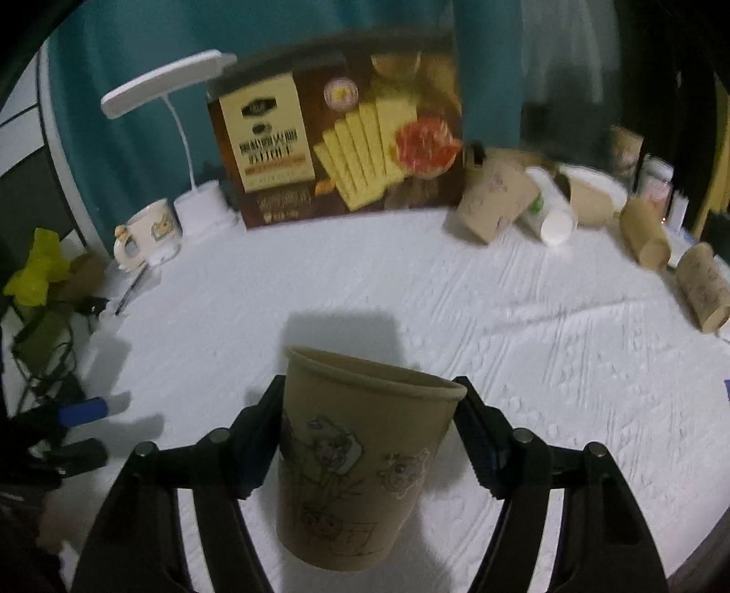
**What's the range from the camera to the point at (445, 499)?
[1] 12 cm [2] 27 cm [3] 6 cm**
1

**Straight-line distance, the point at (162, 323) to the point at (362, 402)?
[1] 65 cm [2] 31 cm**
2

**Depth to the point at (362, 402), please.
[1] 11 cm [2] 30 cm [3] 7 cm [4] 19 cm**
3

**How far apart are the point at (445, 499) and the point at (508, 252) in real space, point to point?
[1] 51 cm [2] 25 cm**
2

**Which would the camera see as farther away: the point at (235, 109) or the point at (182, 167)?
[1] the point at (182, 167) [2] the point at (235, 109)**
1

